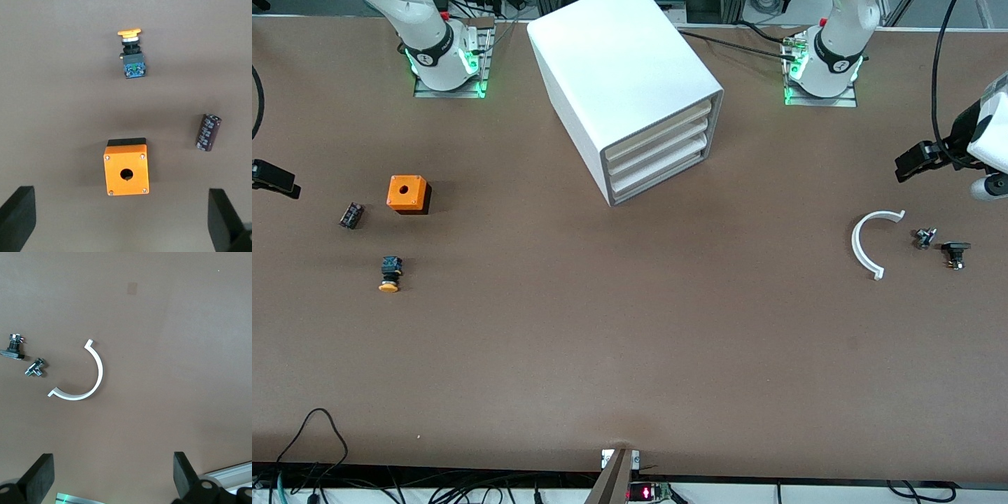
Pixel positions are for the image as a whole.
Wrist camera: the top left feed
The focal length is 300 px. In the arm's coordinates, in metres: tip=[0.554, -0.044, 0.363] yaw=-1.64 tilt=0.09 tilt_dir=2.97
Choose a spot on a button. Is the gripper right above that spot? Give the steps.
Button: at (131, 52)
Where the gripper would land: (137, 80)
Error right in the picture ≈ -0.010 m
Error up in the picture ≈ 0.050 m
Picture right, in the arm's axes = (cos(yaw), sin(yaw)) = (cos(-1.64), sin(-1.64)) = (-0.069, -0.998)
Picture up, in the arm's axes = (-sin(yaw), cos(yaw)) = (0.998, -0.069)
Move = error right × picture right + error up × picture up = -0.010 × (-0.069, -0.998) + 0.050 × (0.998, -0.069) = (0.051, 0.007) m
Target = tip + move = (0.554, -0.044) + (0.051, 0.007) = (0.605, -0.037) m
Distance to move = √(0.051² + 0.007²) = 0.051 m
Lined up (within 0.02 m)? 0.051 ≥ 0.02, so no
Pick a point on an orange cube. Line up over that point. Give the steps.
Orange cube: at (126, 168)
Where the gripper would land: (137, 80)
Error right in the picture ≈ -0.019 m
Error up in the picture ≈ -0.139 m
Picture right, in the arm's axes = (cos(yaw), sin(yaw)) = (cos(-1.64), sin(-1.64)) = (-0.069, -0.998)
Picture up, in the arm's axes = (-sin(yaw), cos(yaw)) = (0.998, -0.069)
Move = error right × picture right + error up × picture up = -0.019 × (-0.069, -0.998) + (-0.139) × (0.998, -0.069) = (-0.137, 0.029) m
Target = tip + move = (0.554, -0.044) + (-0.137, 0.029) = (0.417, -0.015) m
Distance to move = √((-0.137)² + 0.029²) = 0.140 m
Lined up before the move (within 0.02 m)? 0.140 ≥ 0.02, so no
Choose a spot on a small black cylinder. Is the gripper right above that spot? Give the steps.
Small black cylinder: at (207, 131)
Where the gripper would land: (137, 80)
Error right in the picture ≈ 0.121 m
Error up in the picture ≈ -0.088 m
Picture right, in the arm's axes = (cos(yaw), sin(yaw)) = (cos(-1.64), sin(-1.64)) = (-0.069, -0.998)
Picture up, in the arm's axes = (-sin(yaw), cos(yaw)) = (0.998, -0.069)
Move = error right × picture right + error up × picture up = 0.121 × (-0.069, -0.998) + (-0.088) × (0.998, -0.069) = (-0.096, -0.115) m
Target = tip + move = (0.554, -0.044) + (-0.096, -0.115) = (0.458, -0.159) m
Distance to move = √((-0.096)² + (-0.115)²) = 0.150 m
Lined up (within 0.02 m)? 0.150 ≥ 0.02, so no
